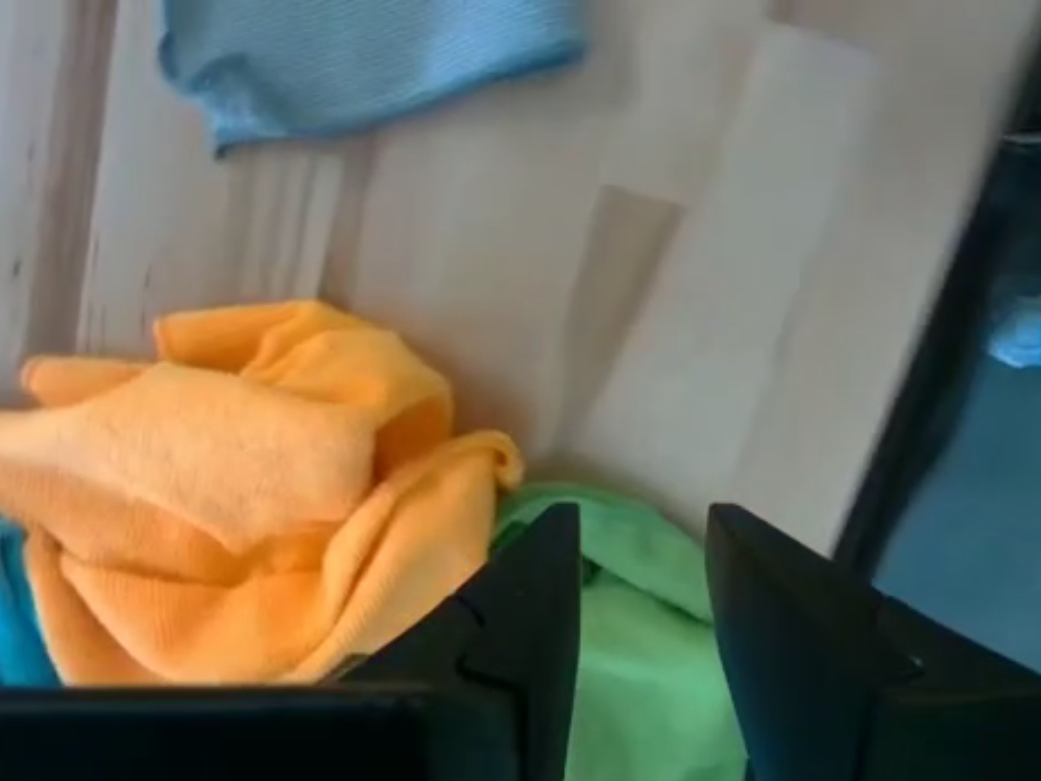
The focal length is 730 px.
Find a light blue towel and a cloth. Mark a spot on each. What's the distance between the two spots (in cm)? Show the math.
Light blue towel: pixel (299, 68), depth ≈ 25.7 cm
Cloth: pixel (245, 486), depth ≈ 24.2 cm
Gap in the image plane ≈ 14.7 cm
Depth gap = 25.7 − 24.2 = 1.5 cm
Distance = √(gap in the image plane² + depth gap²) = √(14.7² + 1.5²) = 14.8 cm
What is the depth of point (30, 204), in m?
0.269
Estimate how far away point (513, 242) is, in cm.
27.3
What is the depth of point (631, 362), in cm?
28.4
